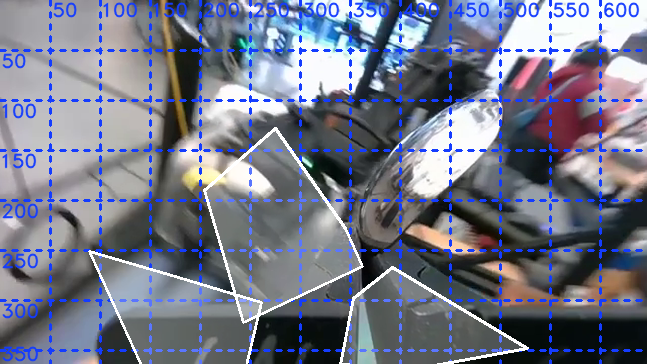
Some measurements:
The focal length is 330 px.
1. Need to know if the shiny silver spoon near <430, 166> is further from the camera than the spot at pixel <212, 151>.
no
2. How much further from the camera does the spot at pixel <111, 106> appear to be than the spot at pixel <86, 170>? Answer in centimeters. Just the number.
74.0
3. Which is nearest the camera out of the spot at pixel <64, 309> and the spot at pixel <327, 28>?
spot at pixel <64, 309>
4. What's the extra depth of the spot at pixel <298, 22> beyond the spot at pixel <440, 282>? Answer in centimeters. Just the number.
417.9
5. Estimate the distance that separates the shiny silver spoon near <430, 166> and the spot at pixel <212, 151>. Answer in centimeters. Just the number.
39.9
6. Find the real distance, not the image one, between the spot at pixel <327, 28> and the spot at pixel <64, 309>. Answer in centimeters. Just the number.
431.2
